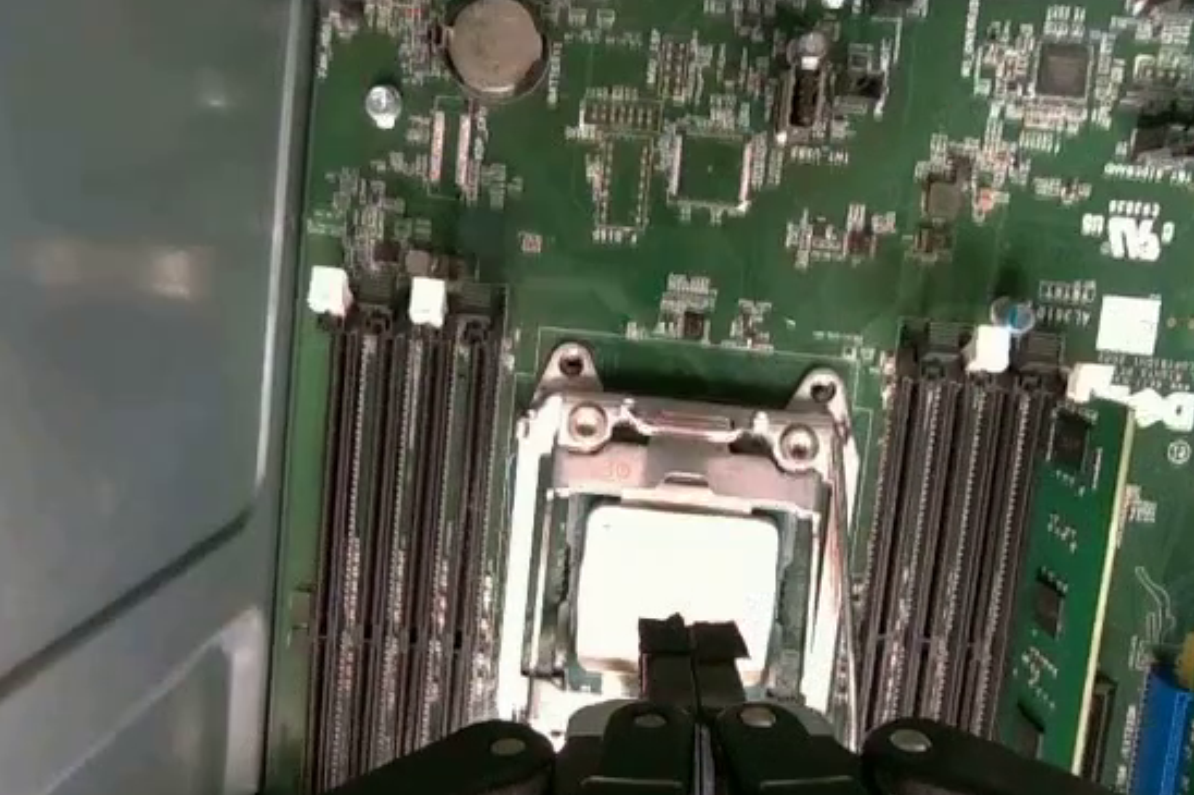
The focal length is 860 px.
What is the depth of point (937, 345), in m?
0.173
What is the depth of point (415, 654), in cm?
19.5
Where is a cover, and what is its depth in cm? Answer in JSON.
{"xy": [683, 438], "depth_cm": 18.7}
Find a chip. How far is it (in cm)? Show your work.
Position in the image: (672, 569)
Opposite edges: (579, 590), (775, 597)
Size in the image = sqrt((775 - 579)^2 + (597 - 590)^2) = 196 px
True size ≈ 4.3 cm
Distance = focal length * true size / size in the image = 860 * 4.3 / 196 = 18.9 cm
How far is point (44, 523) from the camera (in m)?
0.118
